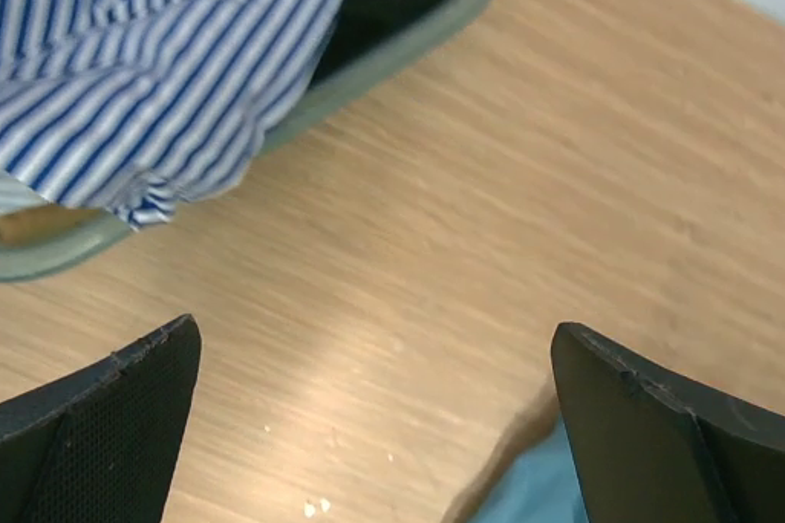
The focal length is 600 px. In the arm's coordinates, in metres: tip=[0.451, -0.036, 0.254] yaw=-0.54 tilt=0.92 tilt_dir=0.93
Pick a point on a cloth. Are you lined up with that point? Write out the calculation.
Cloth: at (109, 45)
Going straight down, the gripper lands at: (333, 303)
Error right in the image ≈ -0.109 m
Error up in the image ≈ 0.123 m
Image right, in the arm's axes = (cos(yaw), sin(yaw)) = (cos(-0.54), sin(-0.54)) = (0.858, -0.514)
Image up, in the arm's axes = (-sin(yaw), cos(yaw)) = (0.514, 0.858)
Move = error right × image right + error up × image up = -0.109 × (0.858, -0.514) + 0.123 × (0.514, 0.858) = (-0.030, 0.162) m
Target = tip + move = (0.451, -0.036) + (-0.030, 0.162) = (0.421, 0.126) m
Length of the move = √((-0.030)² + 0.162²) = 0.165 m
Lined up (within 0.02 m)? 0.165 ≥ 0.02, so no
